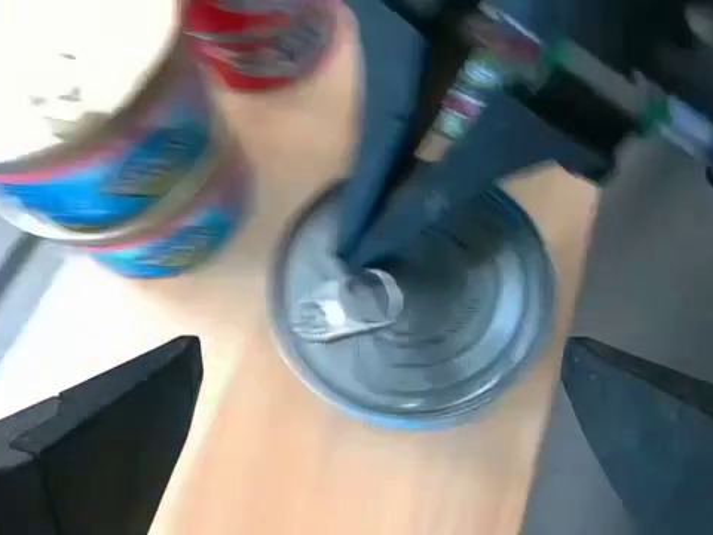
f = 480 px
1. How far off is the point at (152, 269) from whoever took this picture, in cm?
The point at (152, 269) sits about 18.4 cm away.
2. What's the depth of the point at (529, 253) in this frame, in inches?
About 6.8 in from the camera.
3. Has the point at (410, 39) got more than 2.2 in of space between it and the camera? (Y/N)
Y
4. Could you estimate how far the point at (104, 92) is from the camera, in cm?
I'd estimate 12.5 cm.
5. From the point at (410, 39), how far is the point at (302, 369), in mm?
I'd say 108 mm.
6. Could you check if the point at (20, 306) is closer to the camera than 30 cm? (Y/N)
Y
